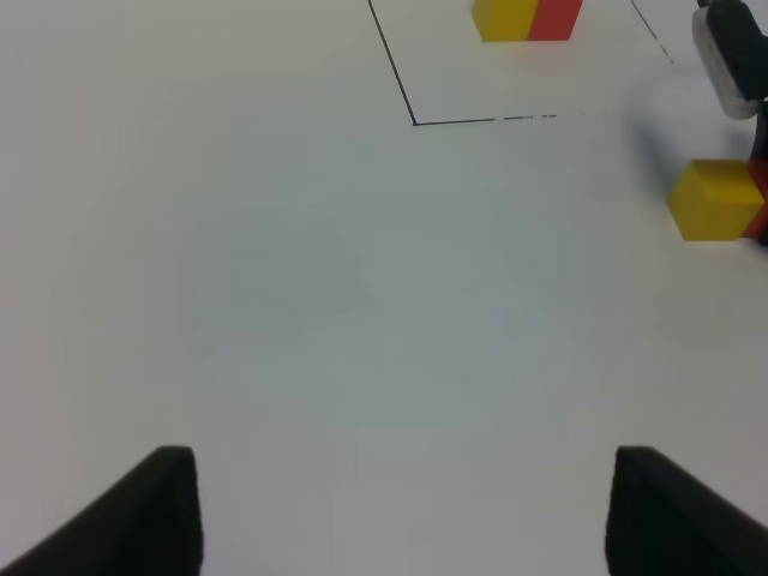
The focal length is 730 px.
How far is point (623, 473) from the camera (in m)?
0.116
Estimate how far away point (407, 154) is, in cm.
49.1
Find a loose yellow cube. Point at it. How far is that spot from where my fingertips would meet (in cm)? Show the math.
Where the fingertips would meet: pixel (410, 469), depth ≈ 12.4 cm
Loose yellow cube: pixel (717, 198), depth ≈ 44.7 cm
Ahead = object depth - fingertip depth = 44.7 - 12.4 = 32.3 cm
Right of the fingertips ≈ 19.5 cm
Down from the fingertips ≈ -8.7 cm
Straight-line distance = sqrt(ahead^2 + right^2 + down^2) = sqrt(32.3^2 + 19.5^2 + (-8.7)^2) = 38.7 cm
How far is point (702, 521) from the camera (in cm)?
9.5
